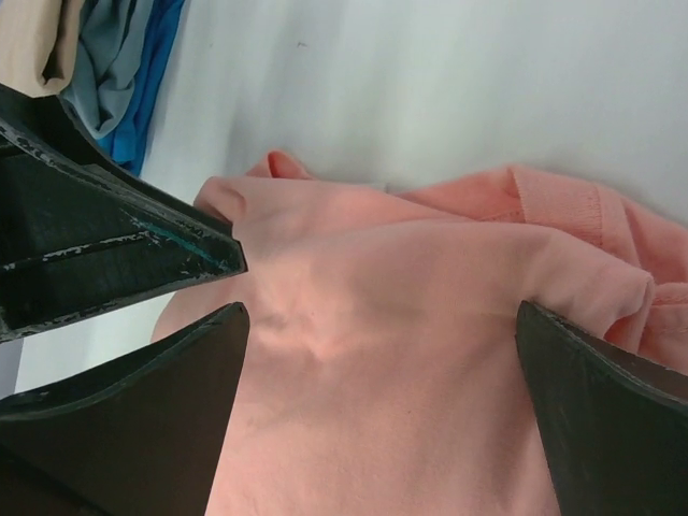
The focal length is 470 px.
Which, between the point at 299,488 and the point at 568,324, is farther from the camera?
the point at 299,488

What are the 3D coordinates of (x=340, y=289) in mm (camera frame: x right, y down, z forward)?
(-1, 13, 185)

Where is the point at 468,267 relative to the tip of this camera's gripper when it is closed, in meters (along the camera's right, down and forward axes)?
(0.030, -0.015, 0.005)

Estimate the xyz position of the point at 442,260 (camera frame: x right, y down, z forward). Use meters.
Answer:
(0.035, 0.001, 0.160)

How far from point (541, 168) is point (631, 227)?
3.8 cm

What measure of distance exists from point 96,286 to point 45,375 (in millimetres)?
493

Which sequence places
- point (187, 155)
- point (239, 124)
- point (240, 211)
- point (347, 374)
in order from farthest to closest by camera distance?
point (187, 155) → point (239, 124) → point (240, 211) → point (347, 374)

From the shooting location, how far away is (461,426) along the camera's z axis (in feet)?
0.494

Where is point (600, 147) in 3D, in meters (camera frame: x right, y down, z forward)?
(0.083, -0.036, 0.142)

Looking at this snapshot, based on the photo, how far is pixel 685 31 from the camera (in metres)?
0.127

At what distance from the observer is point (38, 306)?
16.7 cm

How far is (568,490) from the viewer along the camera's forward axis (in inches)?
4.12

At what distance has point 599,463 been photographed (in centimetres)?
8.9

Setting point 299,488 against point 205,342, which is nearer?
point 205,342

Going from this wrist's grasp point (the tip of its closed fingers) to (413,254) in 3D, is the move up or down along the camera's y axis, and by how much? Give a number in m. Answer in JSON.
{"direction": "up", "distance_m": 0.019}

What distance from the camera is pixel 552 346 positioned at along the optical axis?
0.114 metres

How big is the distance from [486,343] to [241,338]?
0.079 metres

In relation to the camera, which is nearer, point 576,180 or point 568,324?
point 568,324

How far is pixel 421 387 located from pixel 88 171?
5.56 inches

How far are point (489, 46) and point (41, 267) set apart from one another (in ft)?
0.593

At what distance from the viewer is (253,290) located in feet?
0.772

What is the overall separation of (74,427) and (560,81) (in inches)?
6.47

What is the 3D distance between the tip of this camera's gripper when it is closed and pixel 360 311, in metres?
0.031

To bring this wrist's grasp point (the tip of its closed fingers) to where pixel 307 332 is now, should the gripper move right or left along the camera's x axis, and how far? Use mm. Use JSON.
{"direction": "left", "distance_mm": 28}

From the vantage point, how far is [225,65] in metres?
0.319

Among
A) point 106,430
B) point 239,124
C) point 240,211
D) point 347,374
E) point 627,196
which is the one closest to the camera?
point 106,430

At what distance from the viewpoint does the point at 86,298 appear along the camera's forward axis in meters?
0.173
